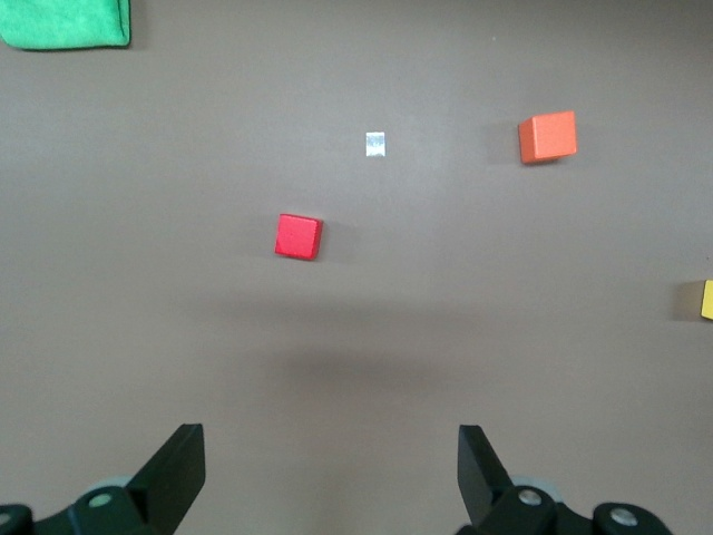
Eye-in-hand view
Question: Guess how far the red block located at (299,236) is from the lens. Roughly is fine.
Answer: 526 millimetres

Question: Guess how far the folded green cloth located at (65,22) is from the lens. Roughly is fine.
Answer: 517 millimetres

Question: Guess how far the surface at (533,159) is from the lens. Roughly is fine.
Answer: 519 millimetres

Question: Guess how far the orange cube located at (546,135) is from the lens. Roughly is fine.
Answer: 504 millimetres

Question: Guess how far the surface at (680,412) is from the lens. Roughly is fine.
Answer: 594 millimetres

